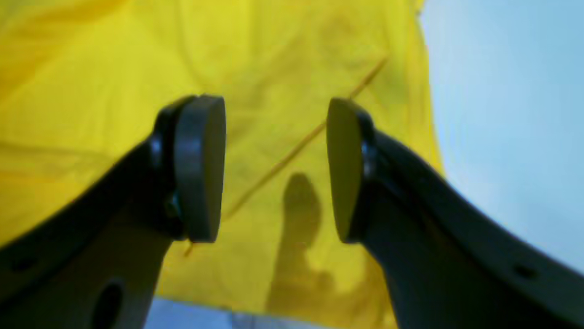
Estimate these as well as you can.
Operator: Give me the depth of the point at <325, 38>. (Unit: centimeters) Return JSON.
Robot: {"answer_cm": 23.8}
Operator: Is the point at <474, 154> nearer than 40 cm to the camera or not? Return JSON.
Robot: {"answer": true}
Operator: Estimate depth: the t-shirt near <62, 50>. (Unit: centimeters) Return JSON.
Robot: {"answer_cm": 29.6}
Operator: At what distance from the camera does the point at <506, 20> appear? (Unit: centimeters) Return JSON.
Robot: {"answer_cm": 21.4}
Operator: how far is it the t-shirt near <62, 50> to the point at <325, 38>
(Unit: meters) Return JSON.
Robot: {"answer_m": 0.245}
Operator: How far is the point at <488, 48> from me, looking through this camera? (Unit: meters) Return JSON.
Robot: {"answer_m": 0.215}
